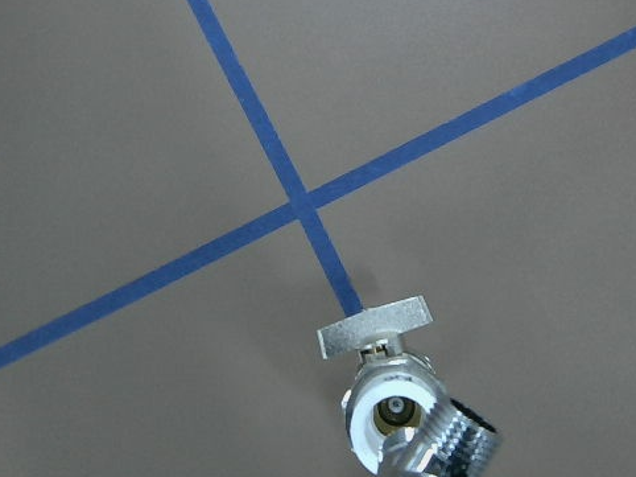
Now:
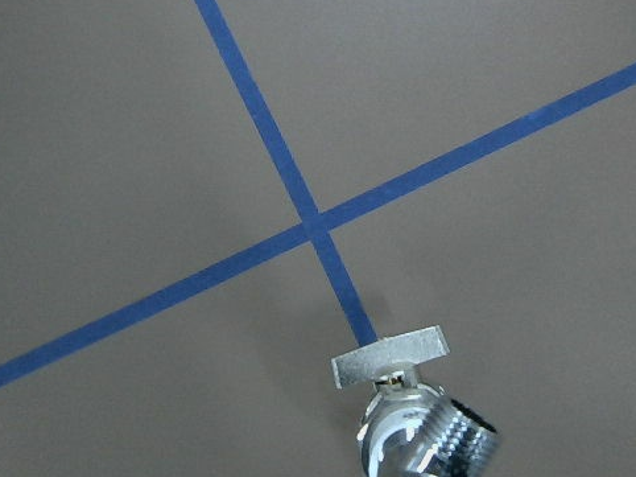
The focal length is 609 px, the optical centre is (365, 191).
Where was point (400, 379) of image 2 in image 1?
[384, 348]
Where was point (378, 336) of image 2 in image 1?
[363, 307]
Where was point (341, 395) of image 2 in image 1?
[327, 365]
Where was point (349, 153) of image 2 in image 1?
[334, 133]
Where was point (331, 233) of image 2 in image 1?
[318, 211]
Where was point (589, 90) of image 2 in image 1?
[569, 65]
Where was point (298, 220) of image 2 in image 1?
[286, 199]
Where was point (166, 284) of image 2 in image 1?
[159, 265]
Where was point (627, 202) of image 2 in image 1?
[609, 174]
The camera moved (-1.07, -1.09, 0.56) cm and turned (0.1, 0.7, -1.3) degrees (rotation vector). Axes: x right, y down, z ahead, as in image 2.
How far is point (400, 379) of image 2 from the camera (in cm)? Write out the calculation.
Match in image 1: (384, 348)
Lens distortion: small
Without the rotation = (384, 348) rotated by (-0.1, -0.7, 1.3) degrees = (373, 349)
Shift in y = 349 - 379 = -30 px
Pixels from centre = 349 - 191 = 158 px
Depth = (focal length * move down - pixels from centre * move ahead) / shift = (609 * (-1.09) - 158 * 0.56) / (-30) = (-663.81 - 88.48) / (-30) = -752.29 / (-30) = 25.1 cm
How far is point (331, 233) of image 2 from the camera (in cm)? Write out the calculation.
Match in image 1: (318, 211)
Lens distortion: small
Without the rotation = (318, 211) rotated by (-0.1, -0.7, 1.3) degrees = (310, 211)
Shift in y = 211 - 233 = -22 px
Pixels from centre = 211 - 191 = 20 px
Depth = (focal length * move down - pixels from centre * move ahead) / shift = (609 * (-1.09) - 20 * 0.56) / (-22) = (-663.81 - 11.2) / (-22) = -675.01 / (-22) = 30.7 cm
